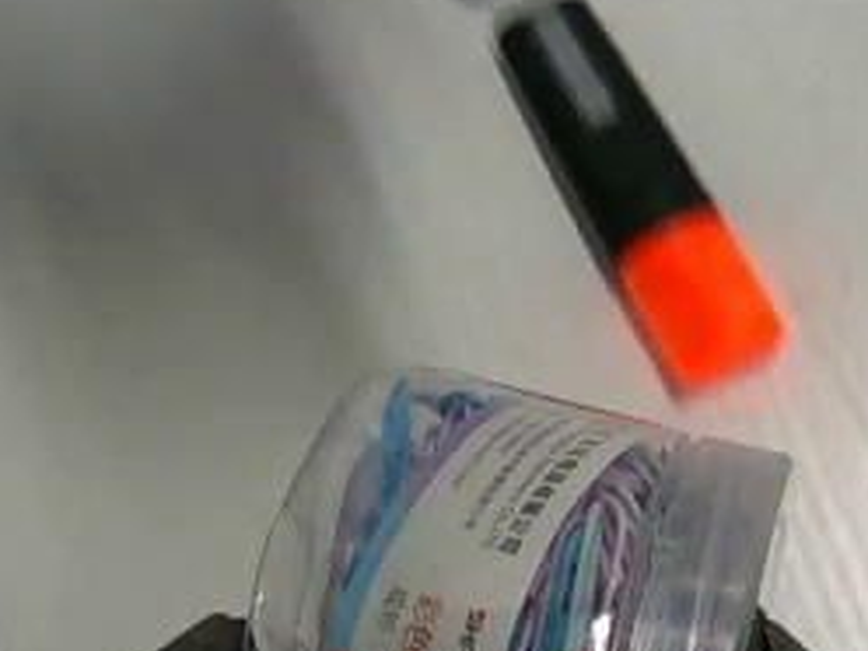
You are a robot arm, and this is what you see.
Q1. Let's figure out how wide the orange-capped highlighter is. Use centimetres. Round it. Just the number.
A1. 3

